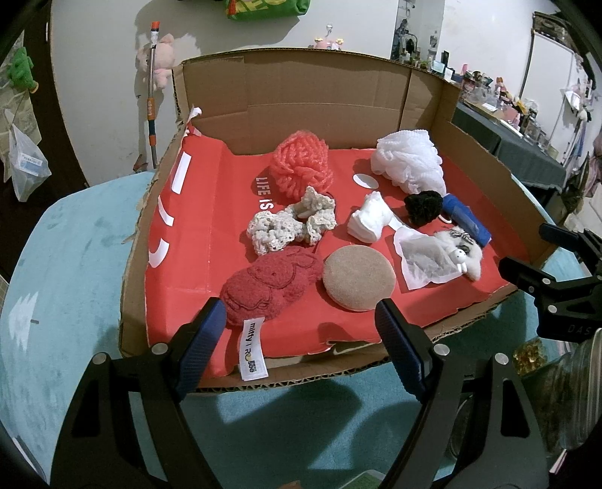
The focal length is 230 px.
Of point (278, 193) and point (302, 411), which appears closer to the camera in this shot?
point (302, 411)

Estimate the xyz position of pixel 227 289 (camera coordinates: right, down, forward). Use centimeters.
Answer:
(-4.3, 2.9, 13.1)

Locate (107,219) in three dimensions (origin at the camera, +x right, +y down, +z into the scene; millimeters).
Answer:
(-227, -25, 205)

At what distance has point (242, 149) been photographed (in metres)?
0.272

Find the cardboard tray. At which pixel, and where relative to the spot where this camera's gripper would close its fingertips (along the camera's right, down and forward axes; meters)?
(425, 102), offset (0.184, -0.235, 0.126)

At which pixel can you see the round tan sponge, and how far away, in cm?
(359, 278), 15.9 cm

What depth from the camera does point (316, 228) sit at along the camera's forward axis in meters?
0.172

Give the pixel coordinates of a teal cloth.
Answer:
(68,263)

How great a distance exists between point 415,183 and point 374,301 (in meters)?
0.138

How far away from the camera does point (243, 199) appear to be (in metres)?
0.222

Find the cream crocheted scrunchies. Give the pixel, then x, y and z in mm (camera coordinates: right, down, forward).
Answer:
[292, 222], at (-5, -13, 171)

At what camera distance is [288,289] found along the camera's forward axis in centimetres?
13.1

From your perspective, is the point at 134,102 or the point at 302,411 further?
the point at 134,102

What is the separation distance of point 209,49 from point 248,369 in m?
1.094

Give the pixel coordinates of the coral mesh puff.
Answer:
(303, 166)

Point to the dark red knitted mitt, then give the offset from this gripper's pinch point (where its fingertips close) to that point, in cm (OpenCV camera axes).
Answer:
[271, 288], offset (-1.5, -0.8, -0.2)

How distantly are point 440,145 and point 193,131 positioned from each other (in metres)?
0.344

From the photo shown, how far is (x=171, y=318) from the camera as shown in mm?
116

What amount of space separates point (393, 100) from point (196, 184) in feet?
0.878

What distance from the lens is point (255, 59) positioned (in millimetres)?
191

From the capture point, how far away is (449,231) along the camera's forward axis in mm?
194

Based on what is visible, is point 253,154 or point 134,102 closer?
point 253,154

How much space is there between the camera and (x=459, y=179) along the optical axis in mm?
259
